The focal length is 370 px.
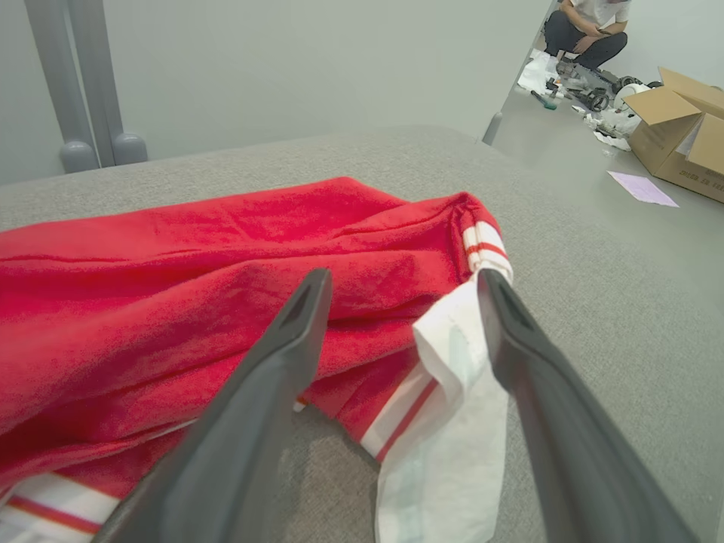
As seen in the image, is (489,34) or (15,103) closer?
(15,103)

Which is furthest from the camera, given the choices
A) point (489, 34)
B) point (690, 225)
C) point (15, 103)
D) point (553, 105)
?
point (553, 105)

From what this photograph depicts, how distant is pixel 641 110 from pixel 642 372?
2.264 metres

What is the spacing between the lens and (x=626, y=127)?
86.83 inches

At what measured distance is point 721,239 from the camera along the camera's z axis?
5.086ft

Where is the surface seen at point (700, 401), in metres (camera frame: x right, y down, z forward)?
(0.282, 0.110, 0.282)

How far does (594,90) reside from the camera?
8.850 feet

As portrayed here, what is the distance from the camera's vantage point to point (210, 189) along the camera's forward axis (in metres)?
0.302

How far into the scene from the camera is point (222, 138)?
642 mm

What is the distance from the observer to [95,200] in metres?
0.271

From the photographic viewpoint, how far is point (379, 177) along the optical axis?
376mm

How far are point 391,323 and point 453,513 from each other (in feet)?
0.292

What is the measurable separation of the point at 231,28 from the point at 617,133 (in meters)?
2.554

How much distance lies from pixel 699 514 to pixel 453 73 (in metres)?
0.912

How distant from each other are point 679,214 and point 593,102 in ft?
4.603

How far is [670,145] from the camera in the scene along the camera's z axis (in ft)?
5.867

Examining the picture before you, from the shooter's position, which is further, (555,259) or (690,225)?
(690,225)

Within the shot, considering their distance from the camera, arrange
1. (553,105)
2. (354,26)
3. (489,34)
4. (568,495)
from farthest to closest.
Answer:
(553,105)
(489,34)
(354,26)
(568,495)

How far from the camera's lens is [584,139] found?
2059mm

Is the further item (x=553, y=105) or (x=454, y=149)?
(x=553, y=105)

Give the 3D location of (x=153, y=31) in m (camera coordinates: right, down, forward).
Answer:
(-0.273, -0.315, 0.478)

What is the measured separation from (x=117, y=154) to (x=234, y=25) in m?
0.256

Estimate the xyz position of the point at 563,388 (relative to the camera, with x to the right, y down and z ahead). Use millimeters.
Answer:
(38, 22, 67)
